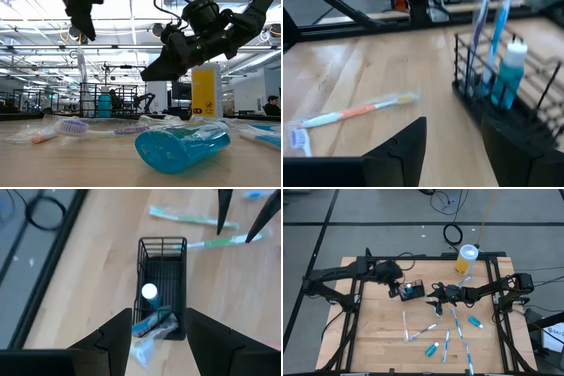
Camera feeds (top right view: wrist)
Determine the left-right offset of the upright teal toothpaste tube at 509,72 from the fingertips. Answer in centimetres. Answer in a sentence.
The horizontal offset in the image from the tool tip to the upright teal toothpaste tube at 509,72 is 7.5 centimeters right.
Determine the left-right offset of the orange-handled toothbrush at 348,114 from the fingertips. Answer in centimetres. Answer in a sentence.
The horizontal offset in the image from the tool tip to the orange-handled toothbrush at 348,114 is 15.0 centimeters left.
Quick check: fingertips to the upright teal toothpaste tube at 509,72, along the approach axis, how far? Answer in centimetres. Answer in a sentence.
Looking down the gripper's axis, the fingertips are behind the upright teal toothpaste tube at 509,72 by 10.1 centimeters.
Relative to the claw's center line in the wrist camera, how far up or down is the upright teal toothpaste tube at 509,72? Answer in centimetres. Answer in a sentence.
Viewed through the wrist-mounted camera, the upright teal toothpaste tube at 509,72 is displaced vertically from the gripper's boresight by 0.9 centimeters up.
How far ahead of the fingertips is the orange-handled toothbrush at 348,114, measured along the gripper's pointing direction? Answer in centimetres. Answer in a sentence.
The forward offset of the orange-handled toothbrush at 348,114 from the gripper's fingertips along the gripper's pointing direction is 13.7 centimeters.
